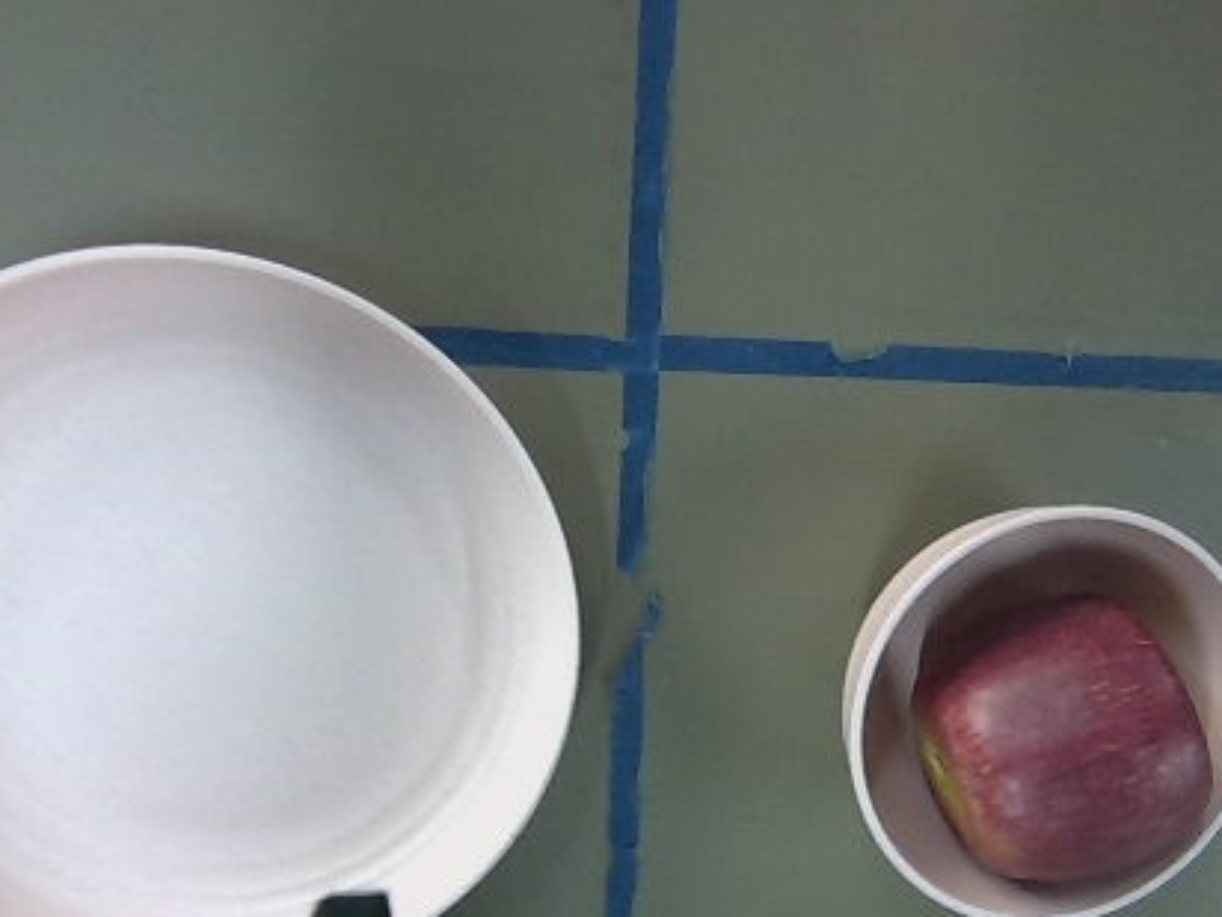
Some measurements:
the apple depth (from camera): 36.1 cm
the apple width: 7.2 cm
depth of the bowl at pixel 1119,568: 40.1 cm
